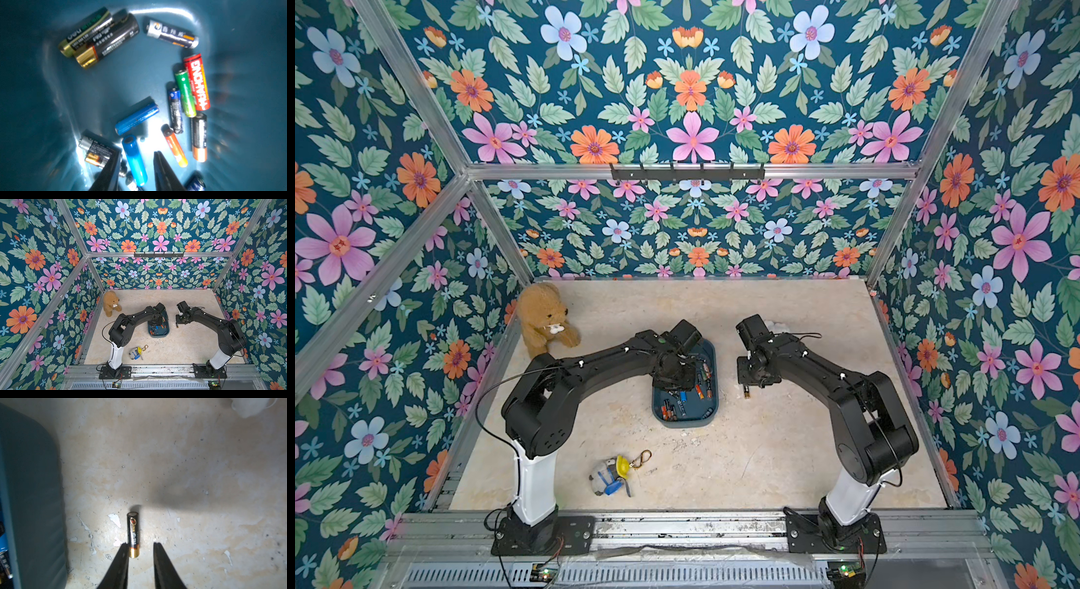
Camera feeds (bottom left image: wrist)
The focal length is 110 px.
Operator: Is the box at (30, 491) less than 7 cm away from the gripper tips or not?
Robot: no
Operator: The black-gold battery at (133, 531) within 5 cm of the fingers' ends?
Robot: yes
